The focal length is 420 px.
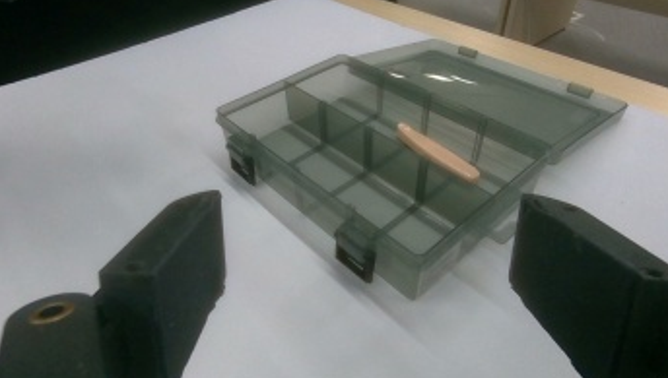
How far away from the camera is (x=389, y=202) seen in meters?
0.289

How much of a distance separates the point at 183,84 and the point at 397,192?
26.4 cm

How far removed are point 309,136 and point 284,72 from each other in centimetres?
12.5

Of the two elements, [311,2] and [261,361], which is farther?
[311,2]

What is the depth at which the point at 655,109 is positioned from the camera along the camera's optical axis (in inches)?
15.22

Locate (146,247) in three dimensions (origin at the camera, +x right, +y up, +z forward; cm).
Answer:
(-2.8, -0.9, 6.2)

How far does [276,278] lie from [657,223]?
24.2 cm

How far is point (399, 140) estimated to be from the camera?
0.343 m

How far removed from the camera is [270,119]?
349 mm

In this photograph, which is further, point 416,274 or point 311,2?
point 311,2

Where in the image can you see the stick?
(437, 154)

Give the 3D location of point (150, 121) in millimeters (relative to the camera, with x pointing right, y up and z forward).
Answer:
(-167, 62, 381)

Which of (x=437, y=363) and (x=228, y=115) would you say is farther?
(x=228, y=115)

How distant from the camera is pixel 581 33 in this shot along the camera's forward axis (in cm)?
189.8

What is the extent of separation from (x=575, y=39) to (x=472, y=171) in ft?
6.385

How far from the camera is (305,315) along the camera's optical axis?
228 mm

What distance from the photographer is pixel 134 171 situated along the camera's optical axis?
32.8 centimetres

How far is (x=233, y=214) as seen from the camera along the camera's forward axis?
0.946ft
